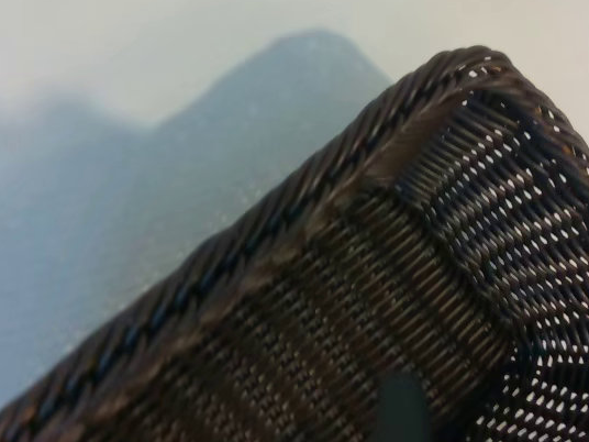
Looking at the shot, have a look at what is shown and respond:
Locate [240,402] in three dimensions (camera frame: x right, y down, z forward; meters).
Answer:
(-0.022, 0.073, 0.231)

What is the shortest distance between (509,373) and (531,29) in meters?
0.19

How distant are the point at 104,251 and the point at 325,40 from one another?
0.452 ft

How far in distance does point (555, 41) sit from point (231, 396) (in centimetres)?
25.8

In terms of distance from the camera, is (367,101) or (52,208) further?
(367,101)

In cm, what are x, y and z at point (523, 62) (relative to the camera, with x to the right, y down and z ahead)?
(12.5, -8.7, 30.6)

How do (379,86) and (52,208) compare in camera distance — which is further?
(379,86)

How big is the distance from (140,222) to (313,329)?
0.08 meters

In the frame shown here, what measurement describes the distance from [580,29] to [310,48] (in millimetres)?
172

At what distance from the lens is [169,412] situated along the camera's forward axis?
0.730 ft

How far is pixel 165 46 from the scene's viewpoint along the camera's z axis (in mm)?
243

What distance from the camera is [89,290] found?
0.724 feet

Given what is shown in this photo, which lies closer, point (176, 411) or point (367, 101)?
point (176, 411)

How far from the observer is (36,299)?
215 millimetres

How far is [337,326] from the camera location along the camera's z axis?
247 millimetres

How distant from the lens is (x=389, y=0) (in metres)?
0.28

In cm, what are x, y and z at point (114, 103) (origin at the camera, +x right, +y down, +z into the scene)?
(-7.2, -4.7, 23.4)

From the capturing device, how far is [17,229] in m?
0.22

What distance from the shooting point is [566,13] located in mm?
321

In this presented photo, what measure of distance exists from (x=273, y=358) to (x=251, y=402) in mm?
19

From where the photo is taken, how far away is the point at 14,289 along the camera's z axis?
21.3 cm
